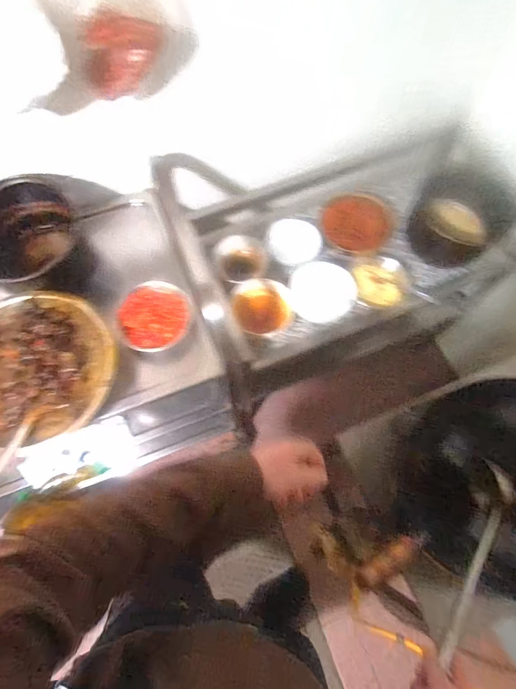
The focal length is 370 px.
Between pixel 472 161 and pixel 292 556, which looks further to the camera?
pixel 292 556

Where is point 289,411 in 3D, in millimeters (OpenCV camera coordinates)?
(126, 275, 1485)

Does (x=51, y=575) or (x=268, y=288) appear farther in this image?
(x=268, y=288)

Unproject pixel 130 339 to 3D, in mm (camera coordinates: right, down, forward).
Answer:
(-250, -8, 719)

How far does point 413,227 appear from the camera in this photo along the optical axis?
101.3 centimetres

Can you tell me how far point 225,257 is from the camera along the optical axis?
0.942 metres

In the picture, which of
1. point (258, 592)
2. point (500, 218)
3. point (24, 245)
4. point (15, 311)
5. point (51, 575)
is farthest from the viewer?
point (258, 592)

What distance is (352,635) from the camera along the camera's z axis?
1171mm

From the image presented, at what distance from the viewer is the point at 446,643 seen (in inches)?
20.24

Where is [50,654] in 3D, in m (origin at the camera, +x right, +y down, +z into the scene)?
(-0.152, 0.227, 0.250)

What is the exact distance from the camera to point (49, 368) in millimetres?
621

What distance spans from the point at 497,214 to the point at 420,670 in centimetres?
111.7

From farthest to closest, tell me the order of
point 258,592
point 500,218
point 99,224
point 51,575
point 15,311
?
point 258,592
point 500,218
point 99,224
point 15,311
point 51,575

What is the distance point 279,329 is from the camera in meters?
0.885

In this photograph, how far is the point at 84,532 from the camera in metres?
0.329

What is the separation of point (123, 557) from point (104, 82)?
0.713 meters

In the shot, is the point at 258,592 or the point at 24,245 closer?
the point at 24,245

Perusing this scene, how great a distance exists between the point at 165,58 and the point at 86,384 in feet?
1.899

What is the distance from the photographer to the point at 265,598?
1246 mm

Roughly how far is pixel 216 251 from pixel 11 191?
43.8cm

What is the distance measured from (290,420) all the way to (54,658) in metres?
1.263

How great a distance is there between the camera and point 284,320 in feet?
2.901

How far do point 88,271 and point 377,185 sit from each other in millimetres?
779
